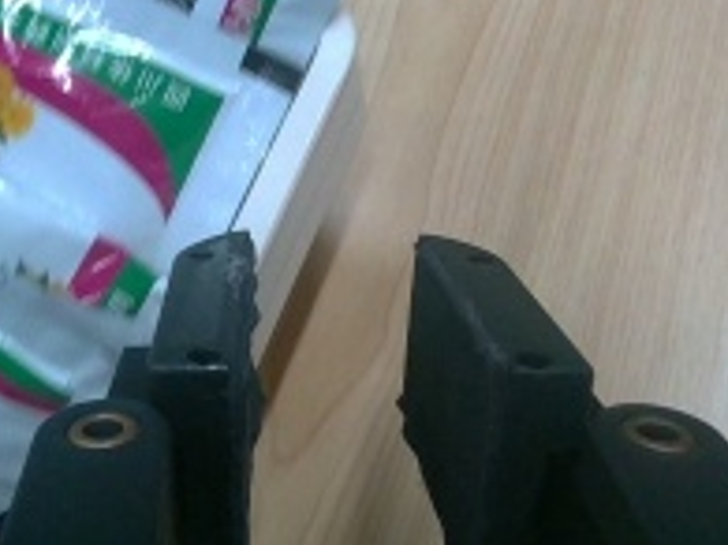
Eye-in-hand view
* **the spot at (528, 382) distance from lens:** 7.7cm
* **the white box near (300, 162) observed depth:** 13.0cm
* **far object the spot at (326, 502) vs the spot at (561, 464):** The spot at (326, 502)
